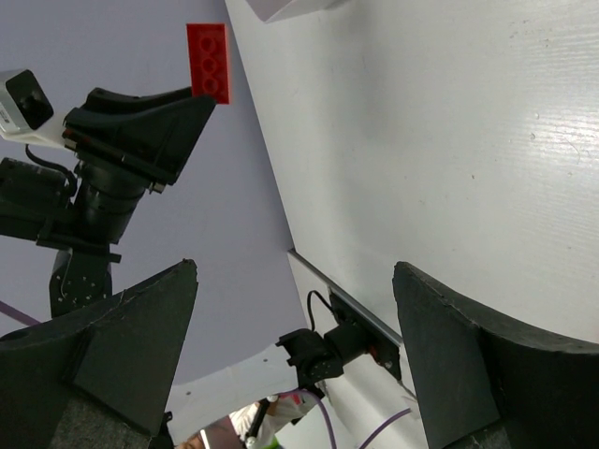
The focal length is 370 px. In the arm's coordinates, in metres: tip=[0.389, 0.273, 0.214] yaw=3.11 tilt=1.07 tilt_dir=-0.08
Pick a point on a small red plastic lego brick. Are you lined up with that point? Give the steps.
Small red plastic lego brick: at (207, 37)
Going straight down, the gripper lands at: (597, 133)
Error right in the picture ≈ -0.233 m
Error up in the picture ≈ 0.006 m
Picture right, in the arm's axes = (cos(yaw), sin(yaw)) = (cos(3.11), sin(3.11)) = (-1.000, 0.032)
Picture up, in the arm's axes = (-sin(yaw), cos(yaw)) = (-0.032, -1.000)
Move = error right × picture right + error up × picture up = -0.233 × (-1.000, 0.032) + 0.006 × (-0.032, -1.000) = (0.233, -0.013) m
Goal = tip + move = (0.389, 0.273) + (0.233, -0.013) = (0.622, 0.260) m
Distance to move = √(0.233² + (-0.013)²) = 0.233 m
Lined up (within 0.02 m)? 0.233 ≥ 0.02, so no
